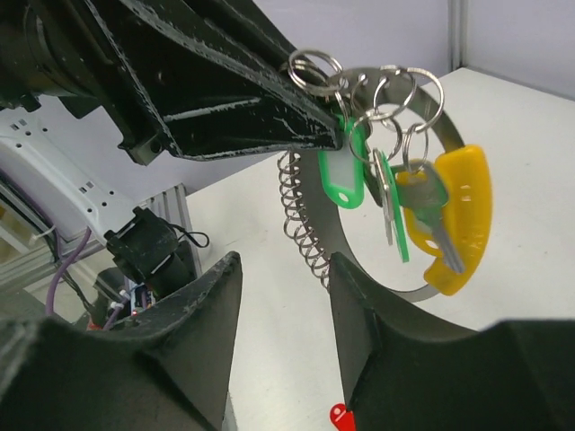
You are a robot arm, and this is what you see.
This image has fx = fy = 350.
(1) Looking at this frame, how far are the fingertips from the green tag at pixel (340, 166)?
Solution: 1.8 inches
